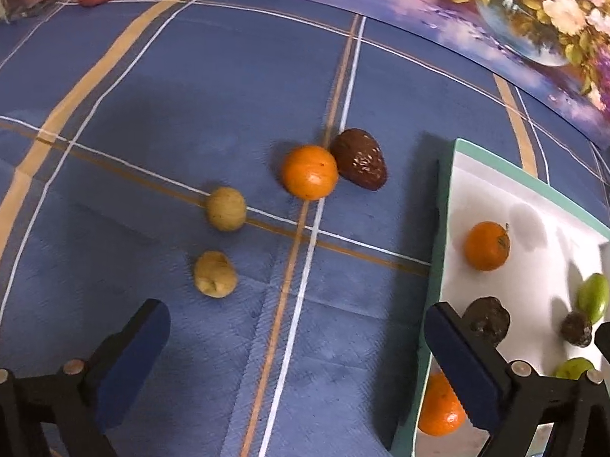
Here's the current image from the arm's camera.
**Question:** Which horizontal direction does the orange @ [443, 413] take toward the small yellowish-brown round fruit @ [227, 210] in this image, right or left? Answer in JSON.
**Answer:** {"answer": "left"}

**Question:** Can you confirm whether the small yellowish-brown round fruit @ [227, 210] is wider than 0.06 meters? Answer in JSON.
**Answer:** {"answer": false}

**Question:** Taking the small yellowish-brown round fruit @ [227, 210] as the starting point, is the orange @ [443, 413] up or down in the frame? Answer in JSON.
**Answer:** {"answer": "down"}

